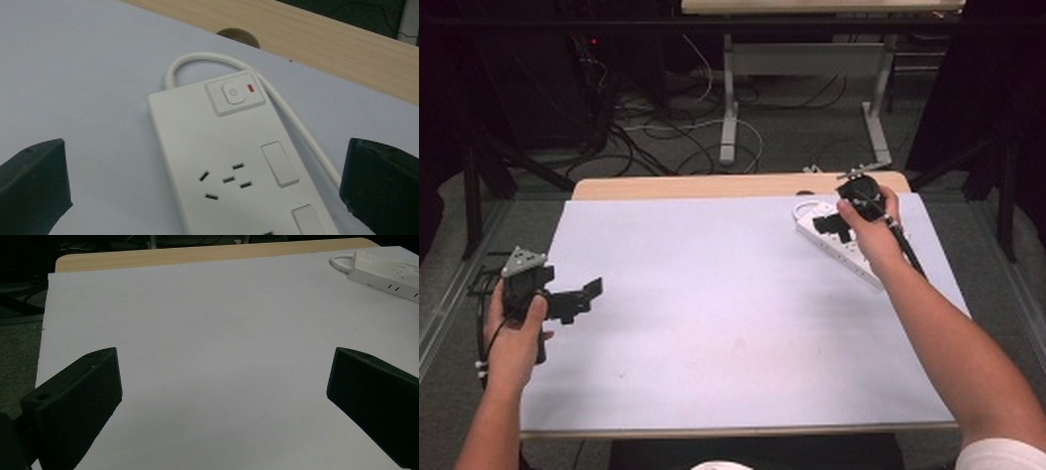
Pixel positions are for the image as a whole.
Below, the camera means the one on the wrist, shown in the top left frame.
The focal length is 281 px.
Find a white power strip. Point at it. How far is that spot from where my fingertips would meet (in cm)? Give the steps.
Where the fingertips would meet: at (199, 151), depth ~ 11.2 cm
White power strip: at (234, 189), depth ~ 17.3 cm
Forward = object depth - fingertip depth = 17.3 - 11.2 = 6.1 cm
Right of the fingertips ~ 2.6 cm
Down from the fingertips ~ 2.8 cm
Straight-line distance = sqrt(forward**2 + right**2 + down**2) = sqrt(6.1**2 + 2.6**2 + 2.8**2) = 7.2 cm
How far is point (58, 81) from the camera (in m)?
0.235
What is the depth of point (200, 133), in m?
0.189
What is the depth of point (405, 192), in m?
0.071
